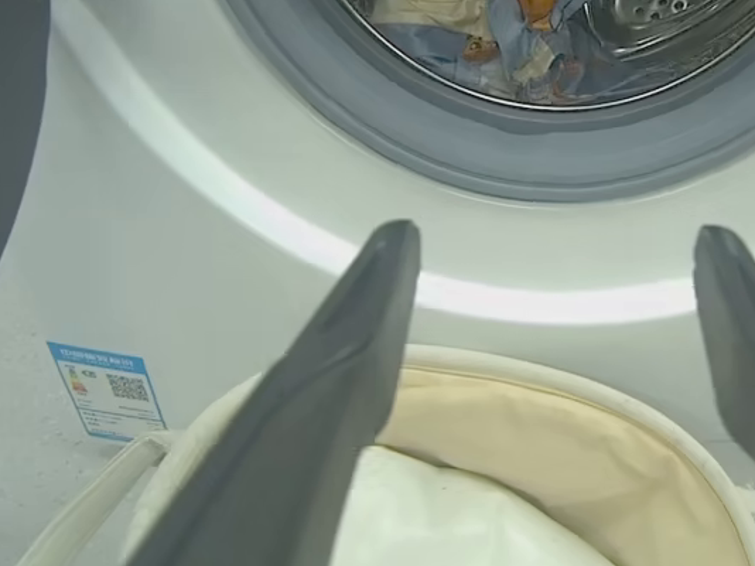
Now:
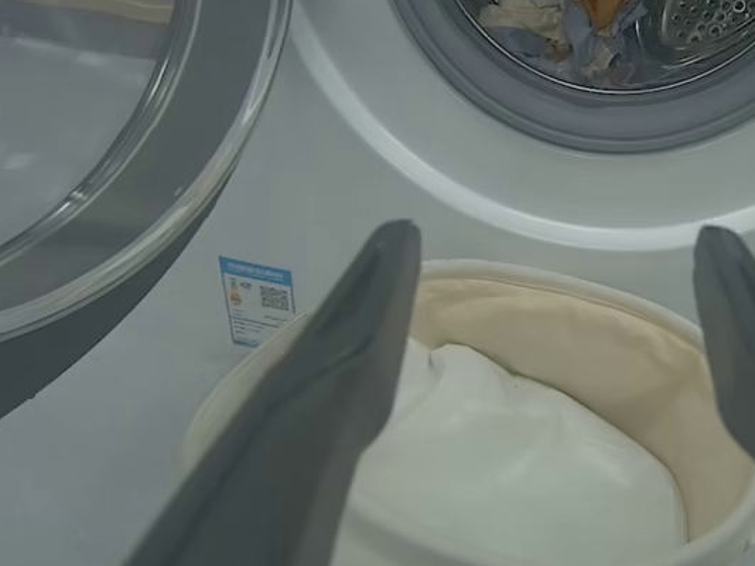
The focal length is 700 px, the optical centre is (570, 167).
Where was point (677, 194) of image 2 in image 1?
[646, 251]
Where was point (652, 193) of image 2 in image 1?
[610, 247]
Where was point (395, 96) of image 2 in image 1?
[249, 136]
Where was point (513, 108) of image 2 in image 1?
[417, 146]
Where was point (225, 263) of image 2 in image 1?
[57, 350]
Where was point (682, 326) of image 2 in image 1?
[653, 421]
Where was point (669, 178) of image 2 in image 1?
[632, 230]
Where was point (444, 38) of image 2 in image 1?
[309, 57]
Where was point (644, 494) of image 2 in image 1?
out of view
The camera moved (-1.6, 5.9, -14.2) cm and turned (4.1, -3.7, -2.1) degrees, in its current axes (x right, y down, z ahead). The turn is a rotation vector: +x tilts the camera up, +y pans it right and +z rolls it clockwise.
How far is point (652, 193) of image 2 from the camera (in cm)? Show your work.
In image 1: (610, 247)
Lens distortion: small
With the camera's turn undone = (610, 247) rotated by (-4.1, 3.7, 2.1) degrees = (652, 301)
Shift in y = 301 − 193 = 108 px
Pixels from centre = 301 − 167 = 134 px
Depth = (focal length × move down − pixels from centre × move ahead) ÷ shift = (700 × 5.9 − 134 × (-14.2)) ÷ 108 = (4130 − (-1902.8)) ÷ 108 = 6032.8 ÷ 108 = 55.9 cm
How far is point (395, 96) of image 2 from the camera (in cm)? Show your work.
In image 1: (249, 136)
Lens distortion: small
With the camera's turn undone = (249, 136) rotated by (-4.1, 3.7, 2.1) degrees = (303, 176)
Shift in x = 303 − 395 = -92 px
Pixels from centre = 303 − 570 = -267 px
Depth = (focal length × move right − pixels from centre × move ahead) ÷ shift = (700 × (-1.6) − (-267) × (-14.2)) ÷ (-92) = (-1120 − 3791.4) ÷ (-92) = -4911.4 ÷ (-92) = 53.4 cm
